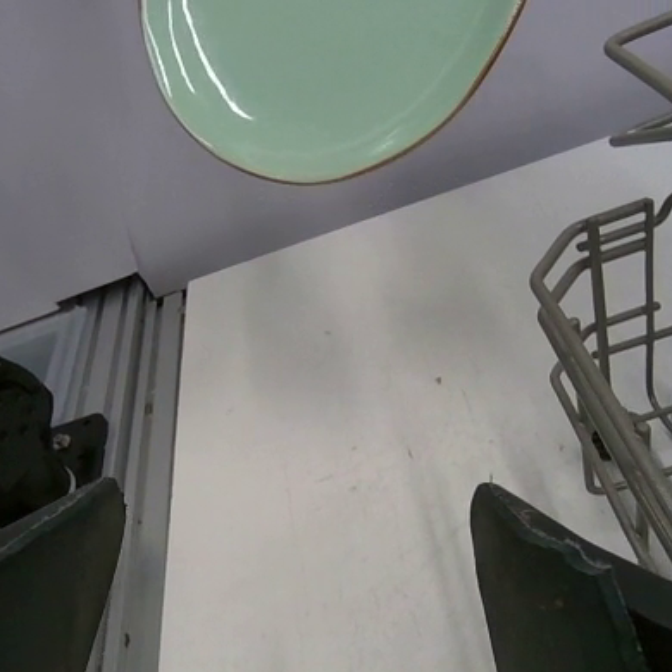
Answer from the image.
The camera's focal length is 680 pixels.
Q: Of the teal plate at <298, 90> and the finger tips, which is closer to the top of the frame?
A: the teal plate at <298, 90>
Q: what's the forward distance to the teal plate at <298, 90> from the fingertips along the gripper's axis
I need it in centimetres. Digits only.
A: 24.4
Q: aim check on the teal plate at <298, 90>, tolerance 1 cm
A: no
